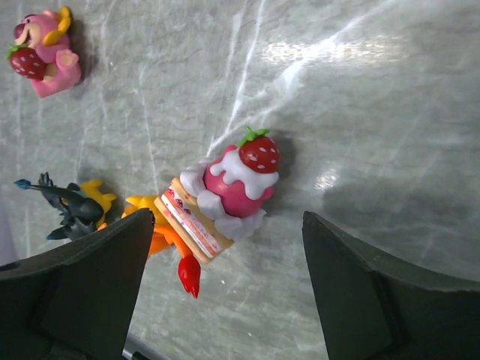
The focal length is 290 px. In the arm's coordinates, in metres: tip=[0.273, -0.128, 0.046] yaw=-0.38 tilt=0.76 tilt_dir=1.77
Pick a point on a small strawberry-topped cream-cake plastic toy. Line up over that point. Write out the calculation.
Small strawberry-topped cream-cake plastic toy: pixel (211, 204)
Going straight down, the gripper lands at: (229, 215)
Error right in the image ≈ -0.009 m
Error up in the image ≈ 0.006 m
Image right, in the arm's axes = (cos(yaw), sin(yaw)) = (cos(-0.38), sin(-0.38)) = (0.929, -0.371)
Image up, in the arm's axes = (-sin(yaw), cos(yaw)) = (0.371, 0.929)
Move = error right × image right + error up × image up = -0.009 × (0.929, -0.371) + 0.006 × (0.371, 0.929) = (-0.006, 0.009) m
New position = tip + move = (0.273, -0.128) + (-0.006, 0.009) = (0.267, -0.119) m
Distance to move = √((-0.006)² + 0.009²) = 0.011 m
Lined up already (within 0.02 m)? 0.011 < 0.02, so yes
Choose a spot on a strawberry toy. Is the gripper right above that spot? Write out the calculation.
Strawberry toy: pixel (25, 61)
Going straight down, the gripper lands at: (229, 215)
Error right in the image ≈ -0.157 m
Error up in the image ≈ 0.083 m
Image right, in the arm's axes = (cos(yaw), sin(yaw)) = (cos(-0.38), sin(-0.38)) = (0.929, -0.371)
Image up, in the arm's axes = (-sin(yaw), cos(yaw)) = (0.371, 0.929)
Move = error right × image right + error up × image up = -0.157 × (0.929, -0.371) + 0.083 × (0.371, 0.929) = (-0.115, 0.135) m
New position = tip + move = (0.273, -0.128) + (-0.115, 0.135) = (0.158, 0.007) m
Distance to move = √((-0.115)² + 0.135²) = 0.177 m
Lined up (within 0.02 m)? 0.177 ≥ 0.02, so no
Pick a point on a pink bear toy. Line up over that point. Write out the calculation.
Pink bear toy: pixel (42, 30)
Going straight down, the gripper lands at: (229, 215)
Error right in the image ≈ -0.164 m
Error up in the image ≈ 0.106 m
Image right, in the arm's axes = (cos(yaw), sin(yaw)) = (cos(-0.38), sin(-0.38)) = (0.929, -0.371)
Image up, in the arm's axes = (-sin(yaw), cos(yaw)) = (0.371, 0.929)
Move = error right × image right + error up × image up = -0.164 × (0.929, -0.371) + 0.106 × (0.371, 0.929) = (-0.113, 0.159) m
New position = tip + move = (0.273, -0.128) + (-0.113, 0.159) = (0.160, 0.031) m
Distance to move = √((-0.113)² + 0.159²) = 0.195 m
Lined up already (within 0.02 m)? 0.195 ≥ 0.02, so no
